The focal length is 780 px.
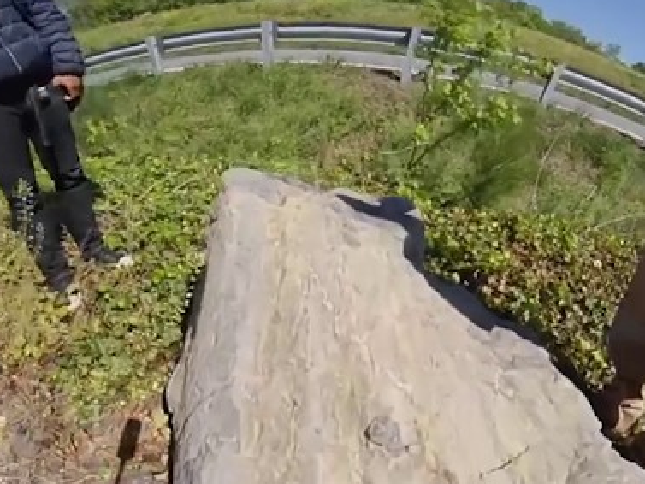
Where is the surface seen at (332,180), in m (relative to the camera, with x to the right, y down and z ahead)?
(0.04, -0.26, 3.37)

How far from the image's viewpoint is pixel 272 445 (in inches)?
83.5

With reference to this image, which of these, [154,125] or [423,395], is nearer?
[423,395]

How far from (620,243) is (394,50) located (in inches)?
48.2

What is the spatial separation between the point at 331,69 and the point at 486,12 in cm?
86

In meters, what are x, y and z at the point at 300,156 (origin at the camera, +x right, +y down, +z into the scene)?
(-0.10, -0.37, 3.43)

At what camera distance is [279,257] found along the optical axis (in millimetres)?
2674

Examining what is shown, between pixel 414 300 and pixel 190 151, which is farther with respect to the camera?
pixel 190 151

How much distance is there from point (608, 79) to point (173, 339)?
1786 mm

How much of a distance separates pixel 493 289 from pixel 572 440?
0.89m

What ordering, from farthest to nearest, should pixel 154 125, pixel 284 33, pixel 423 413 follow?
pixel 154 125, pixel 284 33, pixel 423 413

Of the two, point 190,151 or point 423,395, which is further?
point 190,151

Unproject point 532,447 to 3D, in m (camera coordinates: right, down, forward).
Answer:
(0.62, 0.61, 2.31)

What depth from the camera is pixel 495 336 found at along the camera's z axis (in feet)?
8.75

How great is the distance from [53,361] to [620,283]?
222 centimetres

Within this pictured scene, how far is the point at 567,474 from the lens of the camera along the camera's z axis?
2252 millimetres

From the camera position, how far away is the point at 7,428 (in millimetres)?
2634

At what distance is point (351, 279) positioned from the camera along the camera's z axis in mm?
2661

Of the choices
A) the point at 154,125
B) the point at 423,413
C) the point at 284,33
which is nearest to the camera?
the point at 423,413

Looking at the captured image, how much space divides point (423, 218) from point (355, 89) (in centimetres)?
61

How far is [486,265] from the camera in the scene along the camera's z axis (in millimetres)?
3183

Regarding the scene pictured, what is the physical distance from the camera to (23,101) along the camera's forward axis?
2.58 metres

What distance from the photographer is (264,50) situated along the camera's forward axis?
2961 millimetres
